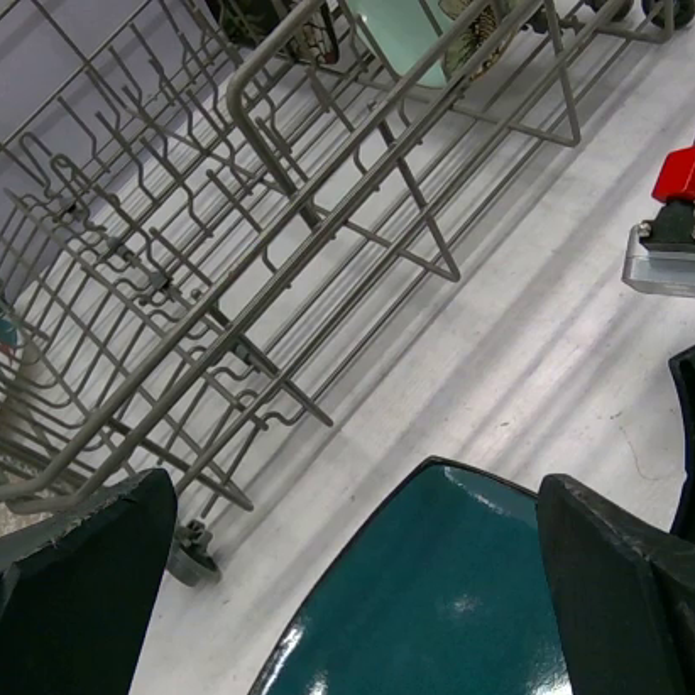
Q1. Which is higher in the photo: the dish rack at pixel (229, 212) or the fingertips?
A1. the dish rack at pixel (229, 212)

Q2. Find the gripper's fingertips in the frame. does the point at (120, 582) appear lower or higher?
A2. lower

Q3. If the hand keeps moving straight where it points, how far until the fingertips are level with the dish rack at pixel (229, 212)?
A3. around 14.2 in

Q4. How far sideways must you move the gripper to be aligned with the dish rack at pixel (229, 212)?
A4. left 4.4 in

